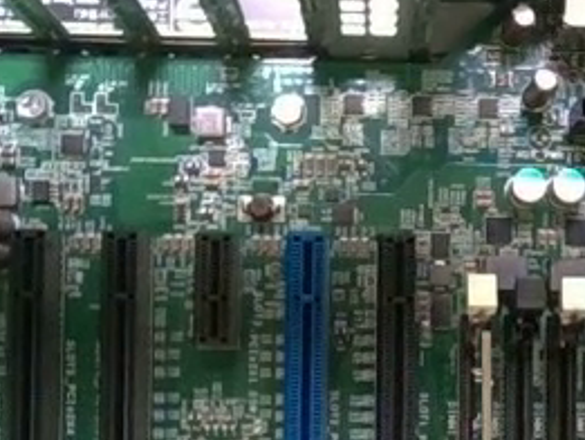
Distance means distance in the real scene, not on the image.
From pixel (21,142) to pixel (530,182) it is 11.8 cm.
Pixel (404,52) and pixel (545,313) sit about 6.9 cm from each other.
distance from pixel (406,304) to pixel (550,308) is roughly 3.4 cm
